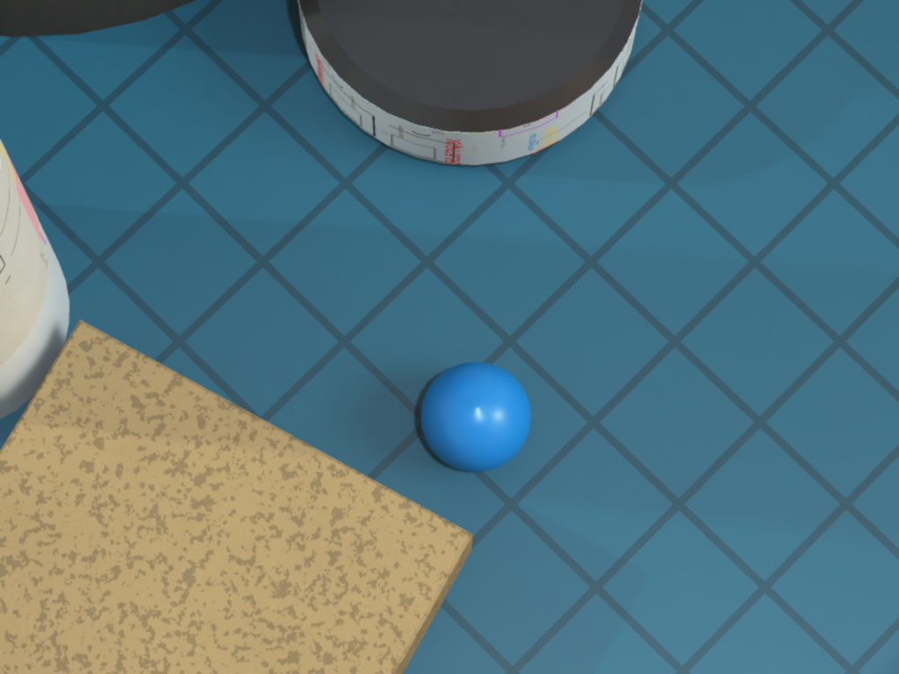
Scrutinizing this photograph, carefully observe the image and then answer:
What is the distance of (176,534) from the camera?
63.6cm

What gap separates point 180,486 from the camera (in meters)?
0.639

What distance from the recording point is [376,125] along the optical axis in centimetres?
67.1

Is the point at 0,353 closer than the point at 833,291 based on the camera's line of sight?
Yes

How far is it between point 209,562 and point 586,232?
12.8 centimetres

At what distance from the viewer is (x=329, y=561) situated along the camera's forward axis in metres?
0.635

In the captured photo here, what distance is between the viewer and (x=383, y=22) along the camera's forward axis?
0.656 metres

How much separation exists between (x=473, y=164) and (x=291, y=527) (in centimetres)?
10.6

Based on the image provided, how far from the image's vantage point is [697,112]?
68.8 cm

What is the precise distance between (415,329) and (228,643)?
0.095 meters

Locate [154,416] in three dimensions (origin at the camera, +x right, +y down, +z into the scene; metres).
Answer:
(-0.069, 0.019, 0.643)

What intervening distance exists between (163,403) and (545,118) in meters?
0.114

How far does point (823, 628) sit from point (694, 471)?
49 millimetres

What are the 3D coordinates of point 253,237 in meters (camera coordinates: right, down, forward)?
(-0.049, -0.025, 0.679)

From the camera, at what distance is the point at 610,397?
670 millimetres

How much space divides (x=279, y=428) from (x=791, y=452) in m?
0.126

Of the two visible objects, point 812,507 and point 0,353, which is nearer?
point 0,353

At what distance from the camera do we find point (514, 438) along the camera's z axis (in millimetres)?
647

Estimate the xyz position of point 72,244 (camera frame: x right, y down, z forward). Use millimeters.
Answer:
(-93, -23, 678)

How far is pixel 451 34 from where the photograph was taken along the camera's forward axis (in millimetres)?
655
